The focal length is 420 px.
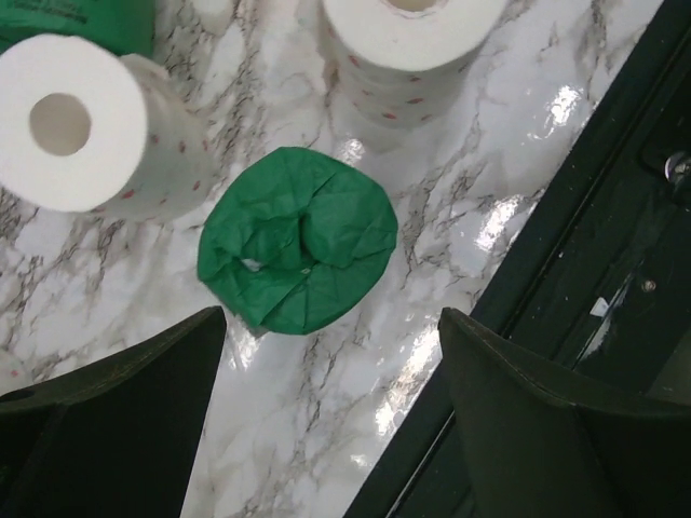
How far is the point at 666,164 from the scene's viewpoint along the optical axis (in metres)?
0.341

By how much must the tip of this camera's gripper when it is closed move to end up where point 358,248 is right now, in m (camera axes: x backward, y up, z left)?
(-0.099, 0.028, -0.013)

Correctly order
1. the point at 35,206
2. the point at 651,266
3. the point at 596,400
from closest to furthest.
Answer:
the point at 596,400, the point at 651,266, the point at 35,206

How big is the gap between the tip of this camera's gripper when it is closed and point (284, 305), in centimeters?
10.5

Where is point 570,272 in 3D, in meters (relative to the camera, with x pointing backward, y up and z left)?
(-0.356, -0.007, -0.188)

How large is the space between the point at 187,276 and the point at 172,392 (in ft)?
0.923

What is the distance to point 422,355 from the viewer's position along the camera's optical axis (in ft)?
1.196

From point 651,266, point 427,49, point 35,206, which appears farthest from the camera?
point 35,206

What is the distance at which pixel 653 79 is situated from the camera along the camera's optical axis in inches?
13.53

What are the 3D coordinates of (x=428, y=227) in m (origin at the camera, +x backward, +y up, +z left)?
(-0.359, 0.031, -0.068)

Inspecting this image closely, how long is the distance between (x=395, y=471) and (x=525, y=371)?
1.072 feet

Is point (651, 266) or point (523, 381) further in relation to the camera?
point (651, 266)

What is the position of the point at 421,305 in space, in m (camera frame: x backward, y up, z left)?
(-0.362, -0.036, -0.063)

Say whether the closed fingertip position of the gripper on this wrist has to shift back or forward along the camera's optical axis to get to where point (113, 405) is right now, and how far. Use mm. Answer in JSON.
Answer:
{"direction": "back", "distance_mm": 68}

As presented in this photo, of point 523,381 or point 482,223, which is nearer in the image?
point 523,381

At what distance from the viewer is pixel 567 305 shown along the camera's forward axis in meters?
0.357

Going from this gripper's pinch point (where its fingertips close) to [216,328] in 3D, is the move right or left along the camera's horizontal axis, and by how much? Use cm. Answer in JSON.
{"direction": "left", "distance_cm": 3.8}

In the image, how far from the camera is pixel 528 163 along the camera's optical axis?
352mm

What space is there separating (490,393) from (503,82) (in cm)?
32.5

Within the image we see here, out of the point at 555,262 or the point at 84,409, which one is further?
the point at 555,262

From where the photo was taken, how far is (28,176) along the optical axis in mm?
256

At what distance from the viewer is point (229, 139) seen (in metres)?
0.363

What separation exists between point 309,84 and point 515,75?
0.567ft

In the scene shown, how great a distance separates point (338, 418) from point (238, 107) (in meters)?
0.284

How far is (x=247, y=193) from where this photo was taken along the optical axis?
0.248m

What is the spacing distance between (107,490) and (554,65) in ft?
1.322

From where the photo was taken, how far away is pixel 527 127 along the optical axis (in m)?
0.351
